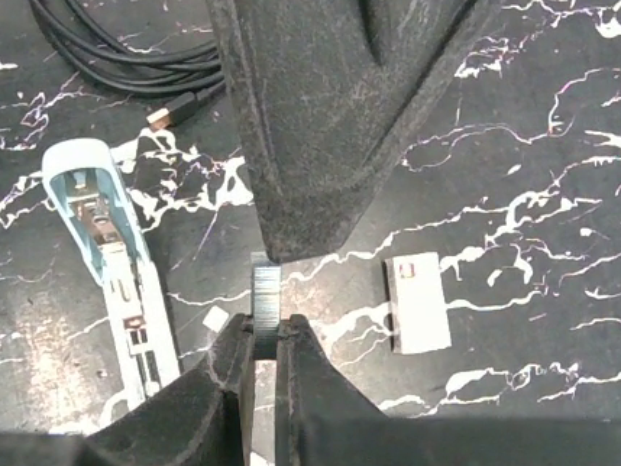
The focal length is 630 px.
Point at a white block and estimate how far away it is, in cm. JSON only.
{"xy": [414, 280], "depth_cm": 35.1}
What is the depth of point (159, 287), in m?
0.353
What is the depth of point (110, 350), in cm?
34.7
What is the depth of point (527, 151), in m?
0.393
